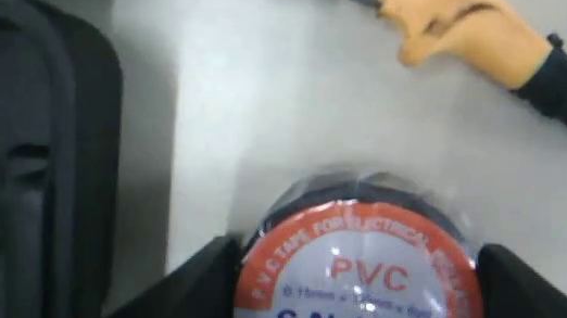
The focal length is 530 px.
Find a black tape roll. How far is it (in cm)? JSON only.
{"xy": [360, 316], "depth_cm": 10.4}
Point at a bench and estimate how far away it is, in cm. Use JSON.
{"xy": [322, 92], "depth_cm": 11.8}
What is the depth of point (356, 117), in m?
0.118
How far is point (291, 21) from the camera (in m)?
0.115
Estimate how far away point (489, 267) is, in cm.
10.8
